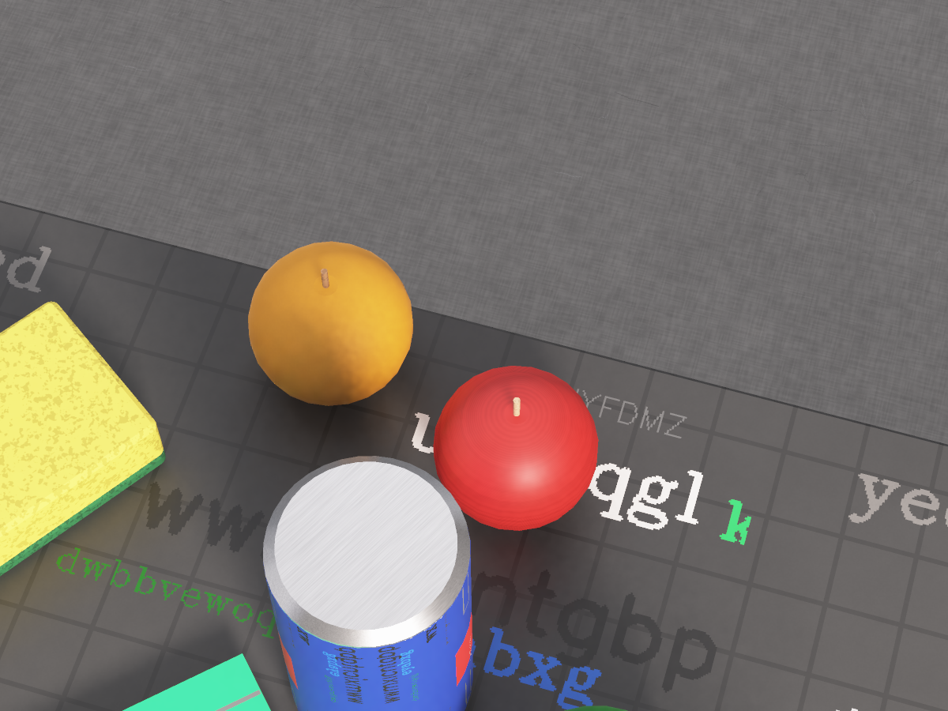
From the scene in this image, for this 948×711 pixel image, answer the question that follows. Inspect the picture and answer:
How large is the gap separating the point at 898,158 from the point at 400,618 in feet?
4.057

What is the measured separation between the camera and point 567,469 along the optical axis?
795 mm

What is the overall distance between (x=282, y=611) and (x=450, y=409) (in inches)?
5.42

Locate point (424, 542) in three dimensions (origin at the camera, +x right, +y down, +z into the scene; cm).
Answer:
(-1.6, 5.9, 69.9)

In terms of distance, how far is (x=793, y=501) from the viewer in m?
0.838

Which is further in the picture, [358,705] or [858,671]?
[858,671]

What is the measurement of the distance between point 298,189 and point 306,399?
1009mm

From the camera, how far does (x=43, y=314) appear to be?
845 mm

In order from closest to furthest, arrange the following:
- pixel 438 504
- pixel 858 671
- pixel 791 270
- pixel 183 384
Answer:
1. pixel 438 504
2. pixel 858 671
3. pixel 183 384
4. pixel 791 270

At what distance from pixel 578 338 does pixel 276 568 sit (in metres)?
1.077

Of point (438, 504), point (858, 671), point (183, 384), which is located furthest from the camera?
point (183, 384)

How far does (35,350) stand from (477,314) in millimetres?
948

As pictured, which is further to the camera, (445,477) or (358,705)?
(445,477)

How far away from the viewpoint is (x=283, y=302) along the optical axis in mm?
819

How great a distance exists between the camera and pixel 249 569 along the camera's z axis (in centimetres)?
82.7

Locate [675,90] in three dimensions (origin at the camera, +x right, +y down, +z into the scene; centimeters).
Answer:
(17.0, -22.5, 187.3)

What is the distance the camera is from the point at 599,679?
0.805 meters

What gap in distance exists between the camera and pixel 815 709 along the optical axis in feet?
2.621

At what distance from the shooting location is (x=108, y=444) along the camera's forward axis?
2.685 feet

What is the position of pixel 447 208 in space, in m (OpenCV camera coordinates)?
(-0.022, -0.121, 1.818)

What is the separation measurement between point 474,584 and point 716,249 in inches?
39.72

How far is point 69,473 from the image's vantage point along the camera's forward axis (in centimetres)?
81.3

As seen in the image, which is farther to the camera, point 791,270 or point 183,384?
point 791,270
